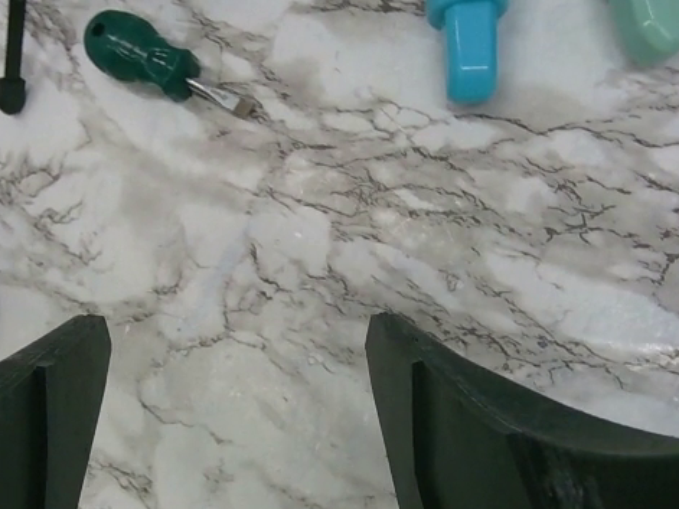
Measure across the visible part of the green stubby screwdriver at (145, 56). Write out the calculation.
True span: about 8.9 cm
Endpoints: (87, 27), (242, 104)
Span in the image = sqrt((242 - 87)^2 + (104 - 27)^2) = 173 px
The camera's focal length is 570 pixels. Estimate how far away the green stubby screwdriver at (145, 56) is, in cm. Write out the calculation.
Distance from the camera = focal length * true span / span in the image = 570 * 8.9 / 173 = 29.3 cm
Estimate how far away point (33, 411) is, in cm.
10.1
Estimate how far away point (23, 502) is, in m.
0.096
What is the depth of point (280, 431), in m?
0.258
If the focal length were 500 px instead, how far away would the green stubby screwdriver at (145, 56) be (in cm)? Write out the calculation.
Distance from the camera = focal length * true span / span in the image = 500 * 8.9 / 173 = 25.7 cm
